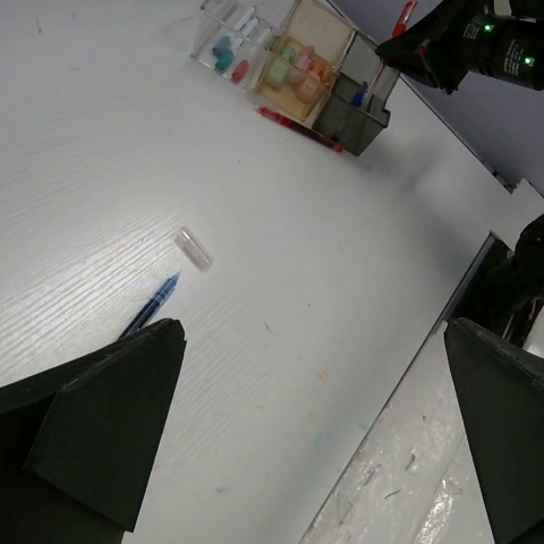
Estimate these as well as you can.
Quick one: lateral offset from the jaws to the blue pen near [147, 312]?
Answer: Something like 14.3 centimetres left.
